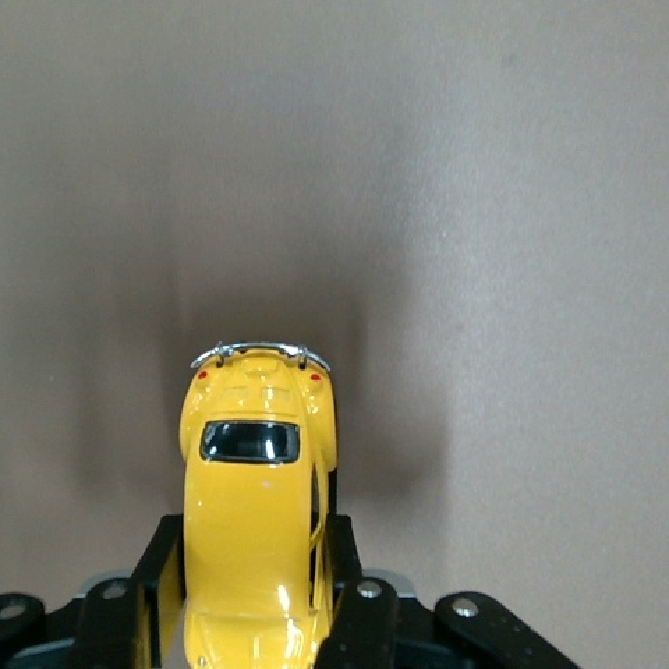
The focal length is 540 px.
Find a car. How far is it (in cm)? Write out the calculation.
Location: (258, 425)
Opposite edges: (184, 505), (332, 505)
Span in the image = 332 - 184 = 148 px
Real span ≈ 4.1 cm
Distance from the camera = focal length · real span / span in the image = 540 · 4.1 / 148 = 15.0 cm
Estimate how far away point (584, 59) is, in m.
0.147
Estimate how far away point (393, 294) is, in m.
0.161
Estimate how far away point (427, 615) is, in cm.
11.4
